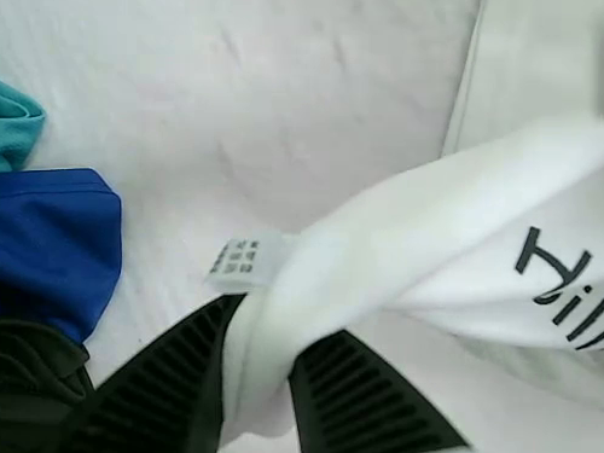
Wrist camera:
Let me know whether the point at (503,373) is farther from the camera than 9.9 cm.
Yes.
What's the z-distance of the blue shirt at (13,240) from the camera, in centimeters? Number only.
19.2
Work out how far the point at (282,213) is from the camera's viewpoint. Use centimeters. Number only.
21.8
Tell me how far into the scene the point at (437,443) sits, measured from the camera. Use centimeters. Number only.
8.5
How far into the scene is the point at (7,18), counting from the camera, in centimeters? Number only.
21.3
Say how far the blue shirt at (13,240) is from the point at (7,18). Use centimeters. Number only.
9.0
